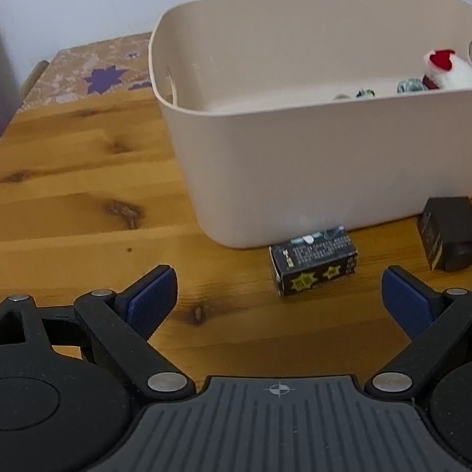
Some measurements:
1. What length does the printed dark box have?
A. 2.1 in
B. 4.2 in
A
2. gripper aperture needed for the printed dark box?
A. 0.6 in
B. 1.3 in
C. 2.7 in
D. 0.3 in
B
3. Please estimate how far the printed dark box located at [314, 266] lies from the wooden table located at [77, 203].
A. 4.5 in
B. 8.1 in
B
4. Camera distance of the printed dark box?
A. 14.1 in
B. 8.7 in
B
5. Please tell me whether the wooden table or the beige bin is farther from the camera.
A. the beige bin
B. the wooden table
B
